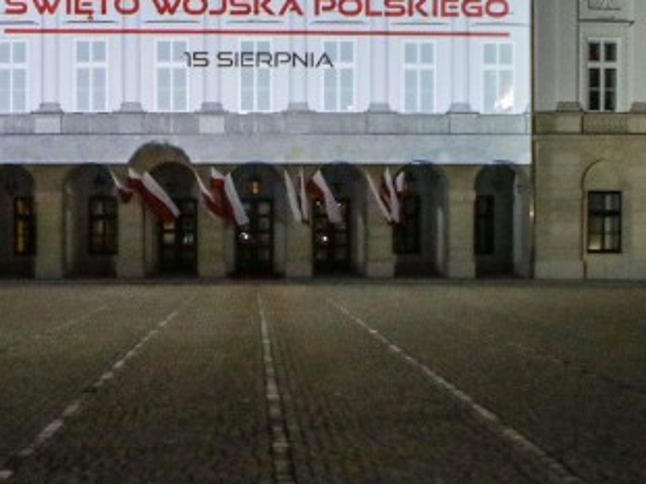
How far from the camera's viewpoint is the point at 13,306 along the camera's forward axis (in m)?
31.9

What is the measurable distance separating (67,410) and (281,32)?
34.6m

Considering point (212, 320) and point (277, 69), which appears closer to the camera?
point (212, 320)

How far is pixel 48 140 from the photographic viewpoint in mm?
45869

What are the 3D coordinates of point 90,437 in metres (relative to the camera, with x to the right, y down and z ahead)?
(-2.10, 1.76, 11.73)

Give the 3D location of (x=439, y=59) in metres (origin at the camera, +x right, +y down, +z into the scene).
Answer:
(4.22, -6.65, 47.41)

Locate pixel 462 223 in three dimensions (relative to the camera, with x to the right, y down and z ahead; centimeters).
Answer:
(503, -69, 4754)

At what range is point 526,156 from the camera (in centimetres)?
4717

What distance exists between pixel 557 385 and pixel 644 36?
34201 mm

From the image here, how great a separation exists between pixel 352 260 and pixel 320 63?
8813 mm

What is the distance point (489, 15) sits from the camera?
47329mm

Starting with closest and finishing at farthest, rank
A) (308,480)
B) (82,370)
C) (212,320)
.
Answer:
(308,480) → (82,370) → (212,320)

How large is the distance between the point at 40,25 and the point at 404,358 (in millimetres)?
30638

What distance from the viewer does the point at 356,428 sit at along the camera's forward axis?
1234cm

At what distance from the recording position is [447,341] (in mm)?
21929

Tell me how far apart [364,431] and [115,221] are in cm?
4005

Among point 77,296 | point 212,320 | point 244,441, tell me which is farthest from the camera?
point 77,296

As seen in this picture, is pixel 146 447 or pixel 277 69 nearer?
pixel 146 447

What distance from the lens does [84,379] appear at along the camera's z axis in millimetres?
16309

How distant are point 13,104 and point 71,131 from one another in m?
2.35

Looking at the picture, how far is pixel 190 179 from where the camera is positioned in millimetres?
50819

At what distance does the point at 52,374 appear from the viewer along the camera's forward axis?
16.8 meters
